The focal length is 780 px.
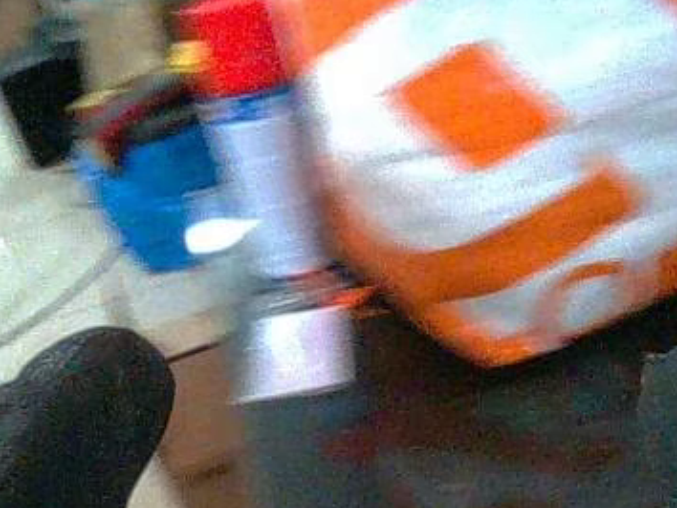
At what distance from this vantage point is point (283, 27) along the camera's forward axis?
462 millimetres

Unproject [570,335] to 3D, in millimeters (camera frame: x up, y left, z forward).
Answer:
(-45, -128, 430)

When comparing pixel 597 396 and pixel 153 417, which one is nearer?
pixel 153 417

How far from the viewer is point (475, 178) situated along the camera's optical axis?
38.5 cm

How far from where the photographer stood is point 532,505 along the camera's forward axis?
363mm

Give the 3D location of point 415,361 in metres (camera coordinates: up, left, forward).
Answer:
(-0.065, -0.046, 0.463)

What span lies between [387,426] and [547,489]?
3.77 inches

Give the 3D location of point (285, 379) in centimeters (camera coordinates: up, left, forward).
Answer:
(-7.7, 3.2, 47.6)

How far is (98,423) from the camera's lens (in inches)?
3.23

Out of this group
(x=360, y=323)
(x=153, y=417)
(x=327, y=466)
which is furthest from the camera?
(x=360, y=323)

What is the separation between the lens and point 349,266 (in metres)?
0.550

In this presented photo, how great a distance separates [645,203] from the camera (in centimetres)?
39.8

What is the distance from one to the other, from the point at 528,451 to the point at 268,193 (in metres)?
0.238

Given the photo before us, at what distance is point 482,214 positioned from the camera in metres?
0.393

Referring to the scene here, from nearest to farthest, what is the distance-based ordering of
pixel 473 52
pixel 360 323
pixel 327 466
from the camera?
pixel 473 52
pixel 327 466
pixel 360 323

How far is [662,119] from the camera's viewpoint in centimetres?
37.9

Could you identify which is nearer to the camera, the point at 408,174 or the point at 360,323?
the point at 408,174

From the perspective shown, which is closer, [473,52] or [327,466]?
[473,52]

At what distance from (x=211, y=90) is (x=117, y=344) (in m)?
0.418

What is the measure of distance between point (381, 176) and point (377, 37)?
0.070 meters

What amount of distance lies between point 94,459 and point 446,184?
0.324 meters

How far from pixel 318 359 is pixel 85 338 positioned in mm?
400

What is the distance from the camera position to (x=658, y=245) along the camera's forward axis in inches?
16.22
